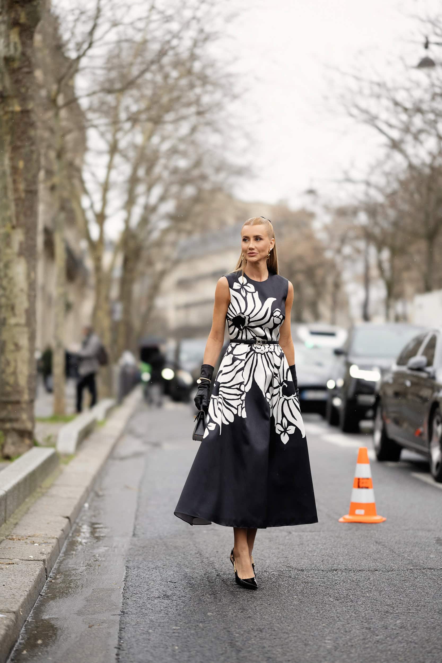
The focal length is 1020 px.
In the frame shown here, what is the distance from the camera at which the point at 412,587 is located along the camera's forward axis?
5.36 m

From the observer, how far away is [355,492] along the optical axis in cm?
766

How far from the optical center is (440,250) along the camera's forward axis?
4006 cm

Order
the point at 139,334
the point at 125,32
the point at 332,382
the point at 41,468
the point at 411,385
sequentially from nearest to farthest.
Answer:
the point at 41,468, the point at 411,385, the point at 125,32, the point at 332,382, the point at 139,334

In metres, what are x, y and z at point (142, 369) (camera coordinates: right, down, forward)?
(-2.44, 1.16, 31.59)

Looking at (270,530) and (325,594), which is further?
(270,530)

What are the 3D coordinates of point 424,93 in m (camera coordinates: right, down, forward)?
(4.04, -4.74, 20.27)

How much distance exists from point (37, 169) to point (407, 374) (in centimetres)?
450

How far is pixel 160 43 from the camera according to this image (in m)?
15.3

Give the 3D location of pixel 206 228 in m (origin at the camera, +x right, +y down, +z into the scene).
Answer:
(-0.55, -3.77, 37.44)

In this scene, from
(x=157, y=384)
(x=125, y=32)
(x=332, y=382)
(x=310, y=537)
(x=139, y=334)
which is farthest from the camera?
(x=139, y=334)

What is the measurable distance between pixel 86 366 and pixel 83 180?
5.45m

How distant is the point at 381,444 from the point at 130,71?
813 cm

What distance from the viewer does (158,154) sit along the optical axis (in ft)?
87.0

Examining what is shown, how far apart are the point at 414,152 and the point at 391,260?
14135 millimetres

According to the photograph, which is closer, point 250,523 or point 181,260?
point 250,523

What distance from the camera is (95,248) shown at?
24.7 meters

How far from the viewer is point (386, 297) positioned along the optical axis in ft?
134

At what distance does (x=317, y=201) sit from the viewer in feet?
130

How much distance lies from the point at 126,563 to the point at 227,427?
1402mm

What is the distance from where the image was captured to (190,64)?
17375mm

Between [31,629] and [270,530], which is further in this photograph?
[270,530]

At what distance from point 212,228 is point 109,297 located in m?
12.2
